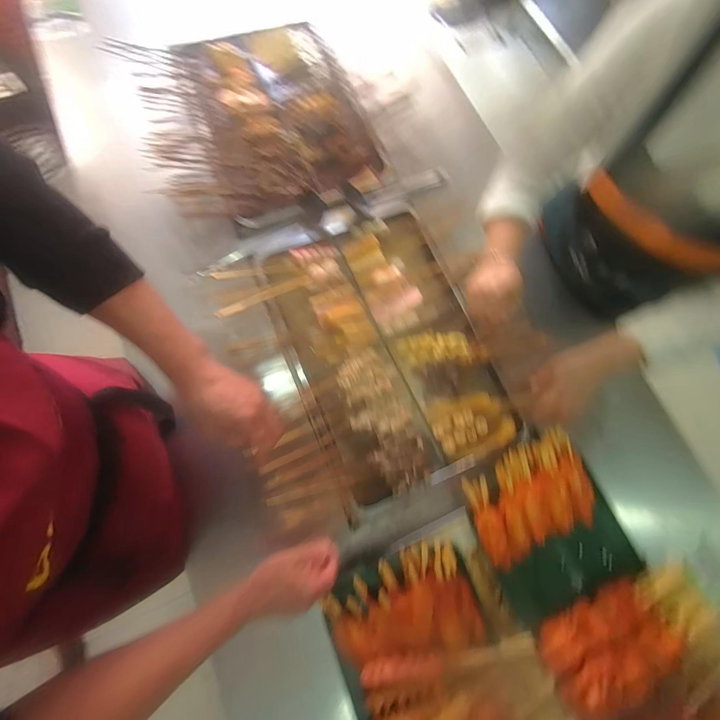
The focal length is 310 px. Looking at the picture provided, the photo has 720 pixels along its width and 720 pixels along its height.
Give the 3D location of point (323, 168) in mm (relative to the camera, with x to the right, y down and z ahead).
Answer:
(-94, -492, 810)

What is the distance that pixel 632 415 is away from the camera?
2.348 feet

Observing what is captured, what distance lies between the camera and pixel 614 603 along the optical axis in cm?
53.9

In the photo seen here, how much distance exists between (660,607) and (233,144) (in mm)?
1285

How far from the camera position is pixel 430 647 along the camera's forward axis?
51.9cm

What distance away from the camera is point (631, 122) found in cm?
42.7

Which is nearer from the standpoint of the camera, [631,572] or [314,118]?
[631,572]

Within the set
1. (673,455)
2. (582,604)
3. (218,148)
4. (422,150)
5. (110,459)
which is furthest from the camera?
(422,150)

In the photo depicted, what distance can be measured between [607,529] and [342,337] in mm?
669

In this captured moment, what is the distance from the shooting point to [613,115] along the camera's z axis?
0.427 m

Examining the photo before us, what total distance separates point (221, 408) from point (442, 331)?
1.603 ft

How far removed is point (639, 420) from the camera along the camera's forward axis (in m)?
0.706

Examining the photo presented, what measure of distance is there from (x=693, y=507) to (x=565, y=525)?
0.979 feet

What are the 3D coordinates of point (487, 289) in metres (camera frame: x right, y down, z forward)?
(0.213, -0.118, 0.524)

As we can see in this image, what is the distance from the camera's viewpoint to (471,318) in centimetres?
68.7

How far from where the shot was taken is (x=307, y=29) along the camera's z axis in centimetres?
94.8

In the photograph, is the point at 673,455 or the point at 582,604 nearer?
the point at 582,604

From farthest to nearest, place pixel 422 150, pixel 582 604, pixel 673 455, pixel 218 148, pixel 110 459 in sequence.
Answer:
1. pixel 422 150
2. pixel 218 148
3. pixel 673 455
4. pixel 582 604
5. pixel 110 459

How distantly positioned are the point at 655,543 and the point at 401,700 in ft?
1.781

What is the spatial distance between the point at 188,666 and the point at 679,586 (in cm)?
76.8

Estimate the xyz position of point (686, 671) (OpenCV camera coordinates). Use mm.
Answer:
(528, 503, 508)

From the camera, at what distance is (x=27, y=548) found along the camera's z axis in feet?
0.755

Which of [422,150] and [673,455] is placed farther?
[422,150]
